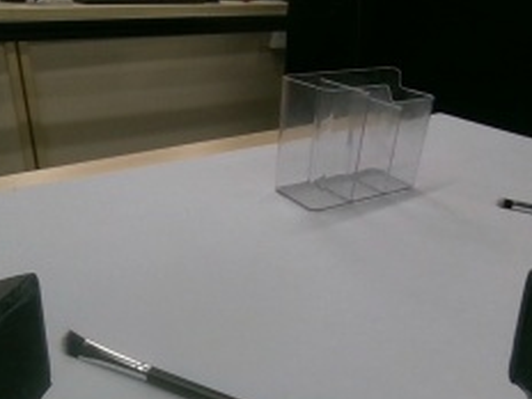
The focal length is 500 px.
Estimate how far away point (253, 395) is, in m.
0.238
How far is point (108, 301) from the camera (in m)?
0.300
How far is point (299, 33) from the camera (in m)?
1.463
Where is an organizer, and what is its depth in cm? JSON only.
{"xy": [351, 134], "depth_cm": 39.5}
